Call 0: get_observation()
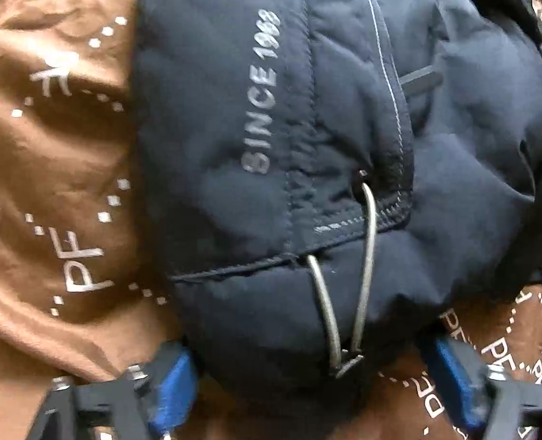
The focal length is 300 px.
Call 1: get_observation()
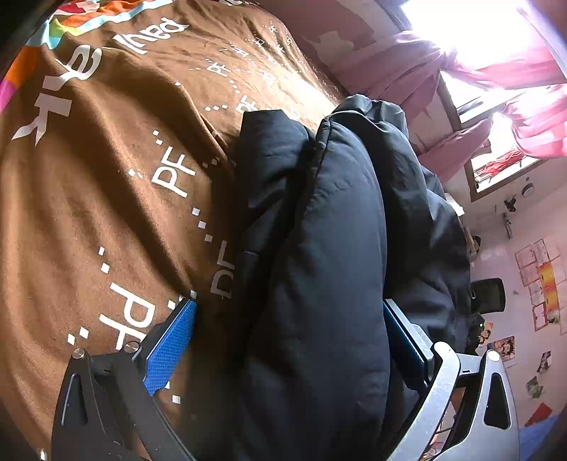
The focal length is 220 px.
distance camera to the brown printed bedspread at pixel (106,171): 9 cm
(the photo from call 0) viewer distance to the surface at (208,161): 7 cm
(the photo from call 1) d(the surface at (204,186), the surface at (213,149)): 3 cm
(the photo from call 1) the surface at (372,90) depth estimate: 69 cm
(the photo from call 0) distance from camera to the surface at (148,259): 12 cm
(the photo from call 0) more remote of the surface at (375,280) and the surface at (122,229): the surface at (122,229)
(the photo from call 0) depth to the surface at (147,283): 12 cm
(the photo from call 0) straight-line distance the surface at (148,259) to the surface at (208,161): 7 cm
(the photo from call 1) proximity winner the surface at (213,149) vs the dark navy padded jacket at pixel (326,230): the dark navy padded jacket at pixel (326,230)
